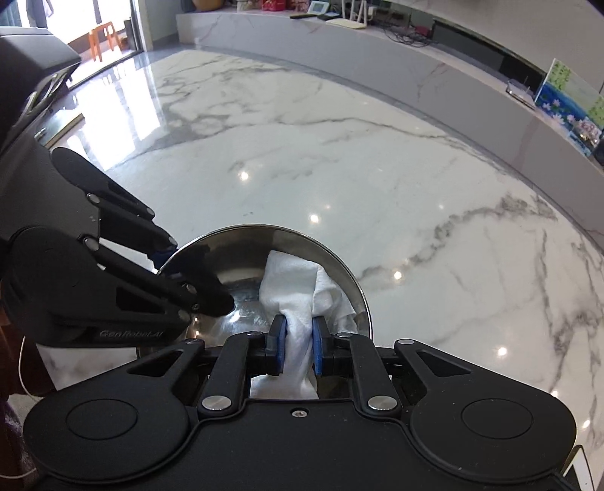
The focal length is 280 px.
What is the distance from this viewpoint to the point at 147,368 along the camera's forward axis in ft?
0.228

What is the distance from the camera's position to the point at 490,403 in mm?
48

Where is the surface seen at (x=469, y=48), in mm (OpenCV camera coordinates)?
(877, -1068, 973)

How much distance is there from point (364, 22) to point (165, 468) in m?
1.717

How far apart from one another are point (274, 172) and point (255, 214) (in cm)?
6.3

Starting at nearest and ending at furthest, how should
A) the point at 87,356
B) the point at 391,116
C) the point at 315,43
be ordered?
the point at 87,356, the point at 391,116, the point at 315,43

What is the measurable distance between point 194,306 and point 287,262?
5.7 centimetres

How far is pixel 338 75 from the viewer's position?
130.1cm

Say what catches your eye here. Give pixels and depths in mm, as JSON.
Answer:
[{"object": "white cloth", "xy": [298, 287], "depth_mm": 150}, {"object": "bowl", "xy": [234, 280], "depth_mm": 177}, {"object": "raised marble counter", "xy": [415, 57], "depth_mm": 982}]

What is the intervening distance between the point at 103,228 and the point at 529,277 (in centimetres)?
39.4

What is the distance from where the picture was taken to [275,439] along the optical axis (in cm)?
4.6

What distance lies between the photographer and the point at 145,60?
1690mm

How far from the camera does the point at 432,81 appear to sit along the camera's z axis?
1020 mm

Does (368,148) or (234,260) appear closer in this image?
(234,260)

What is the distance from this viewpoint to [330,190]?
0.293 meters

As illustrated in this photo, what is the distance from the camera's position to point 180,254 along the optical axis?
0.163 m

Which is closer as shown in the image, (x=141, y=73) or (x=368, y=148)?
(x=368, y=148)

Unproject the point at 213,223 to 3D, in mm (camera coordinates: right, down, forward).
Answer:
(-84, -30, 265)
